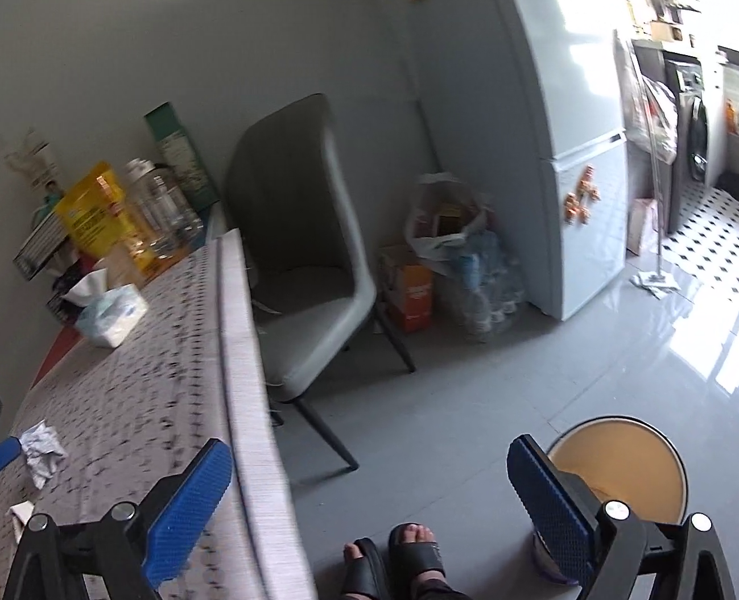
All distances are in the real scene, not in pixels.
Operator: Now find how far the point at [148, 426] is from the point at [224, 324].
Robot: Looks like 13.0 centimetres.
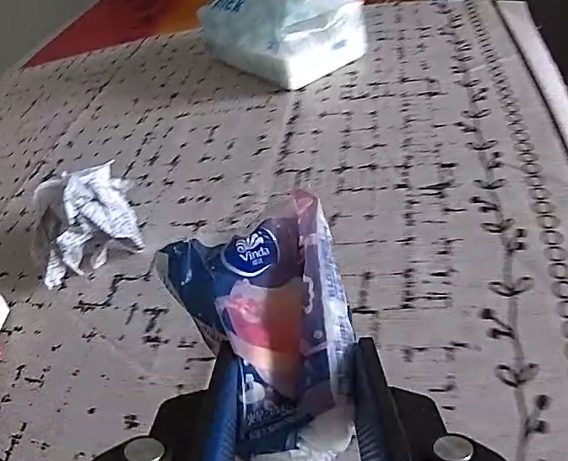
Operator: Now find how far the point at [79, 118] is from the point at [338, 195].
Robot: Looks like 29.7 centimetres.
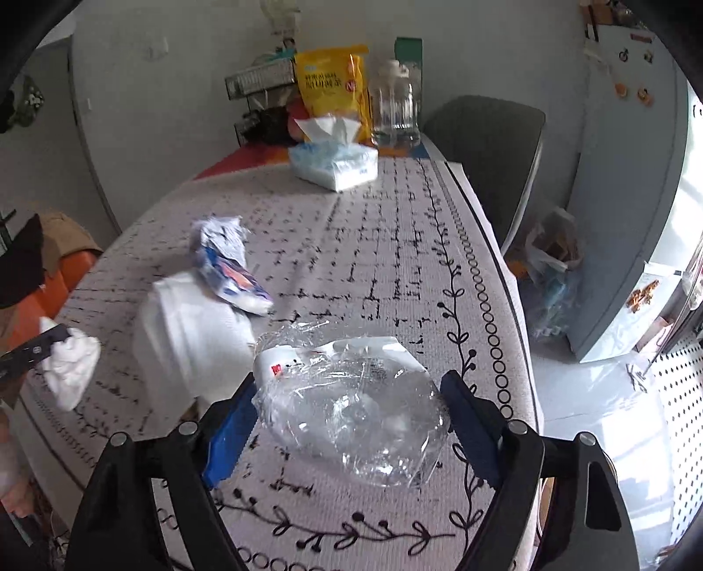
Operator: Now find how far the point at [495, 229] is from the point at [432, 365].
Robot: Looks like 68.3 centimetres.
